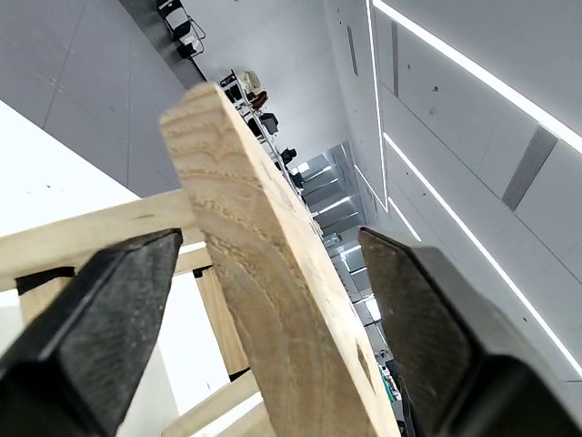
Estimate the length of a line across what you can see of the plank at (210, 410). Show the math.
Physical size ≈ 2.1 cm
Edges: (204, 400), (216, 418)
Size in the image = √((216 − 204)² + (418 − 400)²) = 22 px
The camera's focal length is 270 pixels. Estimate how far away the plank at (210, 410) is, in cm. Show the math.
Distance from the camera = focal length × physical size / size in the image = 270 × 2.1 / 22 = 25.8 cm
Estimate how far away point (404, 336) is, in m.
0.073
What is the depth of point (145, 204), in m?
0.127
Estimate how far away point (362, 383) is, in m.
0.074
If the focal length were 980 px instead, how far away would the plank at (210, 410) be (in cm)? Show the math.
Distance from the camera = focal length × physical size / size in the image = 980 × 2.1 / 22 = 93.5 cm
